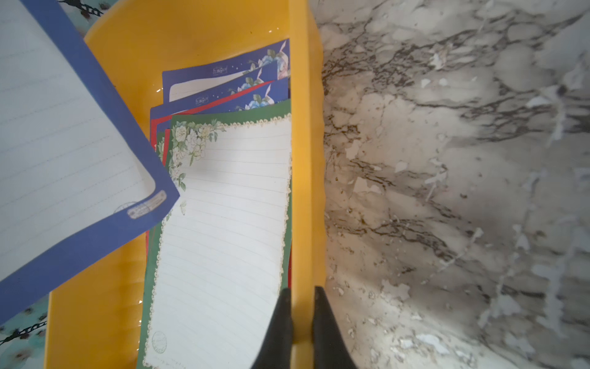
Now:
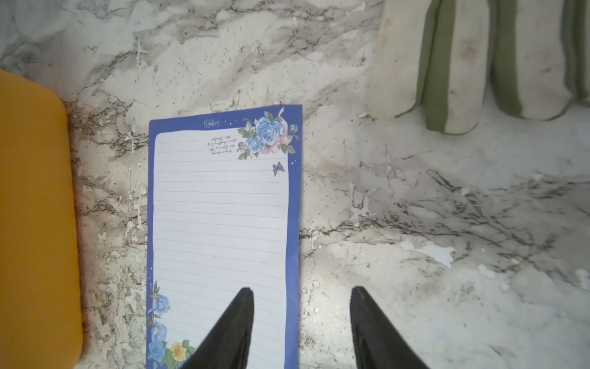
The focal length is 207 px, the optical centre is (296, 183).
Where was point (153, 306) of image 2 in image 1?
out of view
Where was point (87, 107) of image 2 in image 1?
[397, 31]
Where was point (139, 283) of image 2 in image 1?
out of view
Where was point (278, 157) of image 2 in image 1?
out of view
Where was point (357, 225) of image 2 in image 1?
out of view
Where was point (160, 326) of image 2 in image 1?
out of view
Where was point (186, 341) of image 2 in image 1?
out of view
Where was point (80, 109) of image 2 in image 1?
[376, 35]
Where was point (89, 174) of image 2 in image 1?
[380, 160]
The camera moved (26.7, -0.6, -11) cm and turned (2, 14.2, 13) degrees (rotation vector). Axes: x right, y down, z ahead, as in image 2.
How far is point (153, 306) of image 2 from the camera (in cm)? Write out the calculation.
Same point in image 1: out of view, so can't triangulate
Depth by eye ≈ 21.4 cm
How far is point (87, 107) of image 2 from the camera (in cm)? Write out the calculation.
Same point in image 1: (397, 31)
Lens distortion: small, but non-square pixels can throw off triangulation
Depth by eye ≈ 25.4 cm
